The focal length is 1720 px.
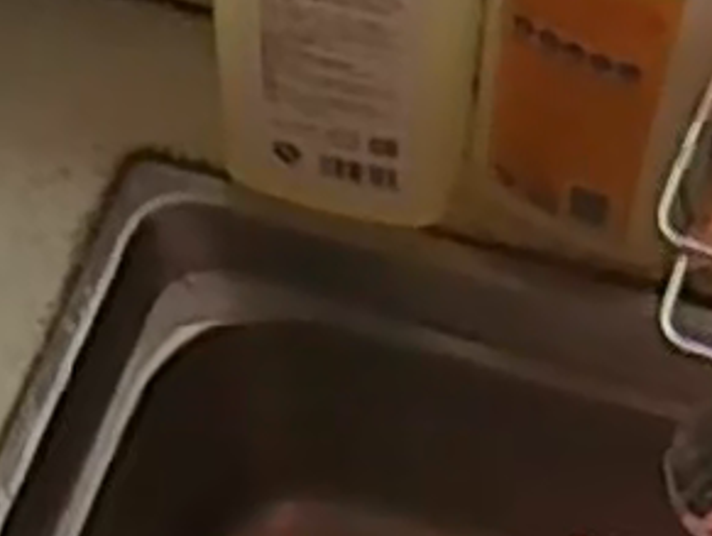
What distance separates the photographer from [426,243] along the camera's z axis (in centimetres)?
70.3

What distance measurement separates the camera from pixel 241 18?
1.995ft

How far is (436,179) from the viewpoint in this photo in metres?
0.695

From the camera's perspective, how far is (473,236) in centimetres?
70.0

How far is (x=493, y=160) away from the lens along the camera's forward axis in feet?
2.201

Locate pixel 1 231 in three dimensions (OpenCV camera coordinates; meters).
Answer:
(-0.145, -0.015, 0.695)

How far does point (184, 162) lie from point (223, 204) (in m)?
0.033

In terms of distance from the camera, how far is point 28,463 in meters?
0.650

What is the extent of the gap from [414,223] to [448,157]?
3.0 centimetres

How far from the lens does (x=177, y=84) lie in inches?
28.76

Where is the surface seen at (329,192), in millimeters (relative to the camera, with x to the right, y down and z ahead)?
(-11, -30, 675)

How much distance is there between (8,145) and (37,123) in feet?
0.052

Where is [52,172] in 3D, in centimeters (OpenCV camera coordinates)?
(-12.7, -4.0, 71.2)

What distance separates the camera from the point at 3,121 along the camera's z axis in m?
0.726

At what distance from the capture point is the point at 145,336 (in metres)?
0.691

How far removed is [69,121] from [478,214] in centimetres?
17.8

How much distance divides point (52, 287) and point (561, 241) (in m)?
0.203

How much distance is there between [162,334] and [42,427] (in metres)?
0.067
